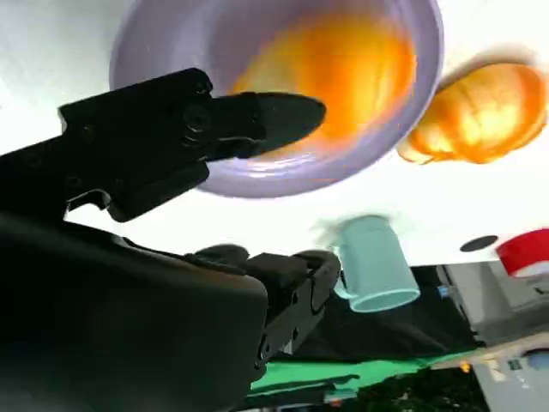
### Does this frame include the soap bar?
no

